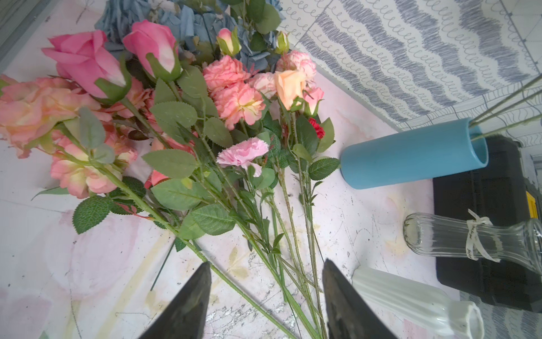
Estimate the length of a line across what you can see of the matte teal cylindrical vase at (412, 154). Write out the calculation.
Real span ≈ 8.0 cm
Opposite edges: (408, 131), (418, 179)
Apparent span = √((418 - 408)² + (179 - 131)²) = 49 px
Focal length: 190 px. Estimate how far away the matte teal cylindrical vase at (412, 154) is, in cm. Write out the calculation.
Depth = focal length × real span / apparent span = 190 × 8.0 / 49 = 31.0 cm
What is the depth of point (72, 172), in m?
0.189
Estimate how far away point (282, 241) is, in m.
0.345
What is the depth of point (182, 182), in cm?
22.5
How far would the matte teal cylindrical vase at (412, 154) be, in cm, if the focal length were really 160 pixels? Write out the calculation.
Depth = focal length × real span / apparent span = 160 × 8.0 / 49 = 26.1 cm
